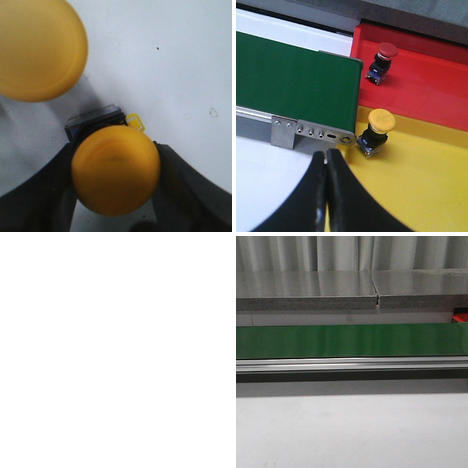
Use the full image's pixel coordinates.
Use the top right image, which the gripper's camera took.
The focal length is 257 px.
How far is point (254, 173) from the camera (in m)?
0.349
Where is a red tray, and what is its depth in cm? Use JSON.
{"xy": [437, 88], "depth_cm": 52.8}
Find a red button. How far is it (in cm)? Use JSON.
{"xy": [382, 61], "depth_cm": 46.8}
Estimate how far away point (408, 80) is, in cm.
53.1
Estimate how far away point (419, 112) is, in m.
0.472
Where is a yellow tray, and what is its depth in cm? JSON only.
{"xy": [432, 185], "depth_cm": 38.0}
